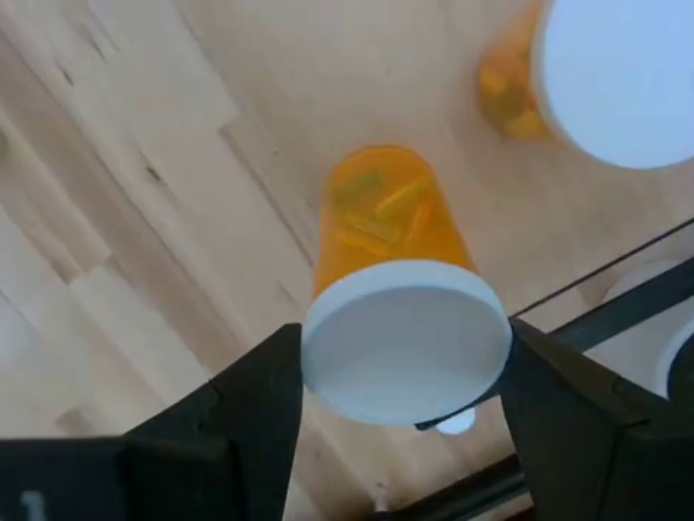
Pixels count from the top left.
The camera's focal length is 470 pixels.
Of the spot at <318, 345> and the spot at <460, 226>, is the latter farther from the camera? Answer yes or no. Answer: Yes.
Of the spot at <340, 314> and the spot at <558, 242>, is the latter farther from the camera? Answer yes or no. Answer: Yes.
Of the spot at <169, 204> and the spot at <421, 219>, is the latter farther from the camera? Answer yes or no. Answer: No.
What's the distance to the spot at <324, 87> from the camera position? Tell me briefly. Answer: It's roughly 149 millimetres from the lens.
